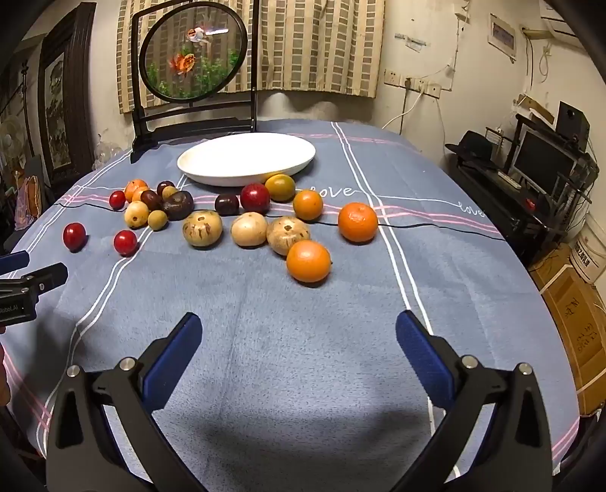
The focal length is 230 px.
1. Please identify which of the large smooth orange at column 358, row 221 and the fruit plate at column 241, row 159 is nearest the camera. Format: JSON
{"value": "large smooth orange"}
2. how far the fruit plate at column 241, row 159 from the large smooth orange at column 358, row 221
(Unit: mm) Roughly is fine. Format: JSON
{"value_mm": 297}
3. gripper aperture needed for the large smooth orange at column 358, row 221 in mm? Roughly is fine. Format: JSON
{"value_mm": 44}
